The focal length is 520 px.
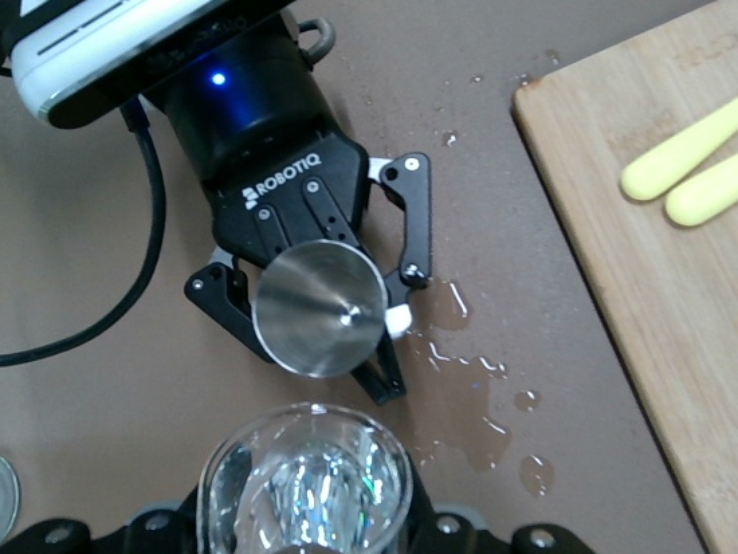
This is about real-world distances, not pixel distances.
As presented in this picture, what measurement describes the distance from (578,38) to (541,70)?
1.13 inches

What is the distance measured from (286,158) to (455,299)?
135 mm

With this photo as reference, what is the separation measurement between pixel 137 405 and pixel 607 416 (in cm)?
29.3

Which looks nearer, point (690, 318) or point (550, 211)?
point (690, 318)

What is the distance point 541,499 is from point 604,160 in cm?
18.7

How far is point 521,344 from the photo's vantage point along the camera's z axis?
0.971 feet

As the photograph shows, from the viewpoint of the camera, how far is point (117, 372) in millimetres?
354

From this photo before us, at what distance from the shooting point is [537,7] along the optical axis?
328 mm

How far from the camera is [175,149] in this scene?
0.37 meters

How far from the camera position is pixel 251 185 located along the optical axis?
231mm

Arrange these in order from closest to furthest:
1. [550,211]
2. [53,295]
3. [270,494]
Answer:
[270,494] → [550,211] → [53,295]

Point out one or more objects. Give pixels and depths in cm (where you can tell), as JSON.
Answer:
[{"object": "glass", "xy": [305, 495]}, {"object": "jigger", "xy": [325, 306], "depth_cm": 19.3}]

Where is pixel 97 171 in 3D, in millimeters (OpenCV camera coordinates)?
(-207, -80, 388)

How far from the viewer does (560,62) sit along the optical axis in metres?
0.32

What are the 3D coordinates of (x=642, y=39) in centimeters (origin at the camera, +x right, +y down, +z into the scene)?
(15.1, -13.2, 29.3)

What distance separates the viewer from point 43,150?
1.327 ft

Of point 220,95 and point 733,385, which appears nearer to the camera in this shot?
point 220,95

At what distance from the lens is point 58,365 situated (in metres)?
0.37
